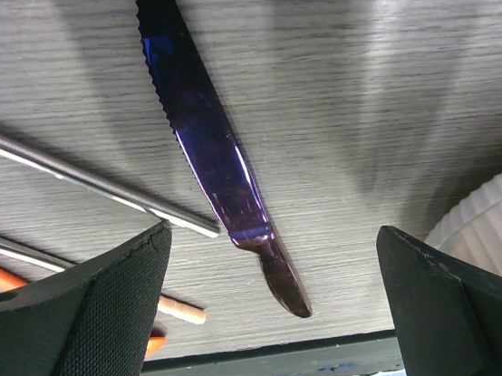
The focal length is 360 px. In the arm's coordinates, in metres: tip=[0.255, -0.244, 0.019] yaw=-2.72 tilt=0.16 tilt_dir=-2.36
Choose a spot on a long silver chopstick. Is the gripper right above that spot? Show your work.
Long silver chopstick: pixel (7, 148)
Where the gripper would land: (276, 223)
Gap right in the picture ≈ -0.083 m
Gap up in the picture ≈ 0.049 m
Picture right, in the arm's axes = (cos(yaw), sin(yaw)) = (cos(-2.72), sin(-2.72)) = (-0.912, -0.409)
Picture up, in the arm's axes = (-sin(yaw), cos(yaw)) = (0.409, -0.912)
Move = gap right × picture right + gap up × picture up = -0.083 × (-0.912, -0.409) + 0.049 × (0.409, -0.912) = (0.096, -0.011) m
Goal = tip + move = (0.255, -0.244) + (0.096, -0.011) = (0.351, -0.255) m
Distance to move = √(0.096² + (-0.011)²) = 0.097 m
Lined up (within 0.02 m)? 0.097 ≥ 0.02, so no
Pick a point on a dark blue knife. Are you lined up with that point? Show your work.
Dark blue knife: pixel (188, 98)
Where the gripper would land: (276, 223)
Gap right in the picture ≈ -0.025 m
Gap up in the picture ≈ 0.064 m
Picture right, in the arm's axes = (cos(yaw), sin(yaw)) = (cos(-2.72), sin(-2.72)) = (-0.912, -0.409)
Picture up, in the arm's axes = (-sin(yaw), cos(yaw)) = (0.409, -0.912)
Move = gap right × picture right + gap up × picture up = -0.025 × (-0.912, -0.409) + 0.064 × (0.409, -0.912) = (0.049, -0.048) m
Goal = tip + move = (0.255, -0.244) + (0.049, -0.048) = (0.304, -0.292) m
Distance to move = √(0.049² + (-0.048)²) = 0.069 m
Lined up (within 0.02 m)? 0.069 ≥ 0.02, so no
